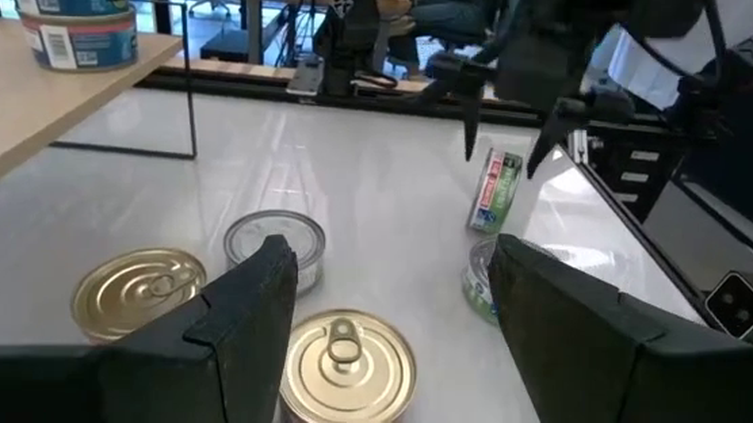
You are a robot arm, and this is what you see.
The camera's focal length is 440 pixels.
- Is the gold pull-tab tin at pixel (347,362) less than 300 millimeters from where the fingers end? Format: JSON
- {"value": true}
